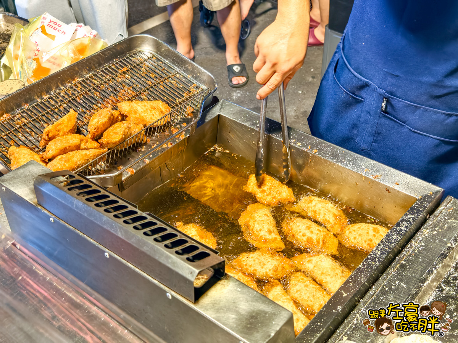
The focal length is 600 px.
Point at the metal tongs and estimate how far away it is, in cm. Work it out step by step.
Position in the image: (284, 138)
Edges: (260, 185), (282, 82)
Size in the image = √((282 - 260)² + (185 - 82)²) = 105 px
Physical size ≈ 22.8 cm
Depth = focal length · physical size / size in the image = 600 · 22.8 / 105 = 130.3 cm
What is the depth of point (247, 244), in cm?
124.0
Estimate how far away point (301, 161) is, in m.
1.331
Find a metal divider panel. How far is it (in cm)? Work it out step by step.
Position in the image: (131, 233)
Edges: (36, 178), (215, 282)
Size in the image = √((215 - 36)² + (282 - 178)²) = 207 px
Physical size ≈ 32.1 cm
Depth = focal length · physical size / size in the image = 600 · 32.1 / 207 = 93.0 cm
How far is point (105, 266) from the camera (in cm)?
96.9
